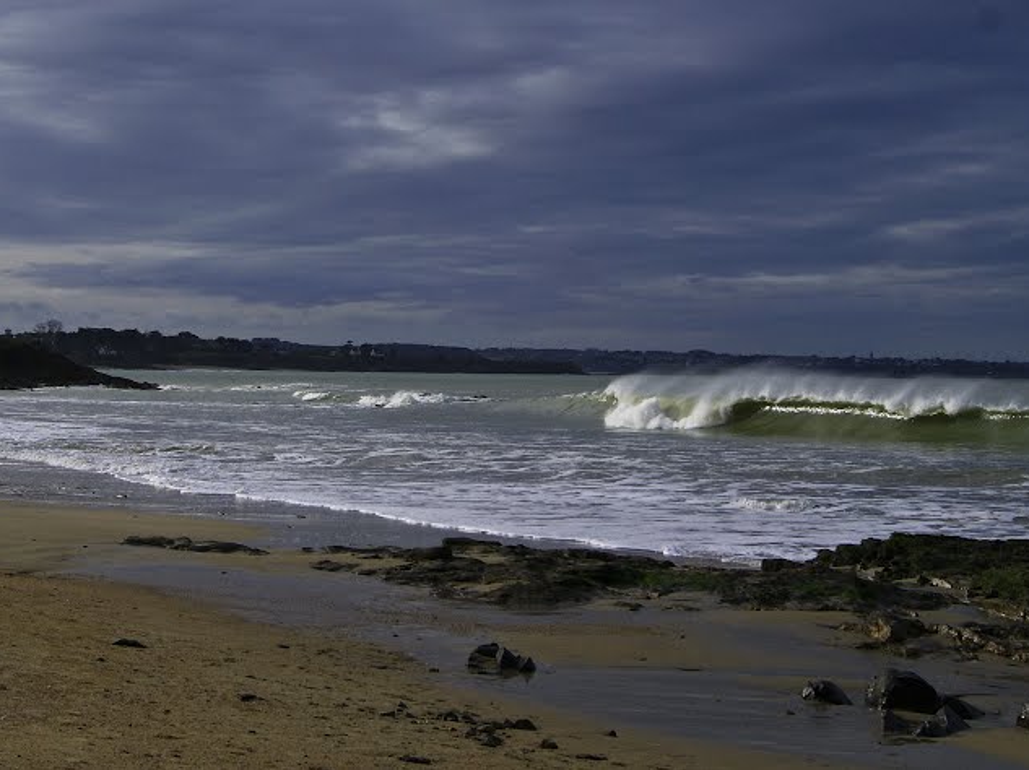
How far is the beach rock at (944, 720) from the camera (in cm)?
637.3
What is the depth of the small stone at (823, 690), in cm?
703.5
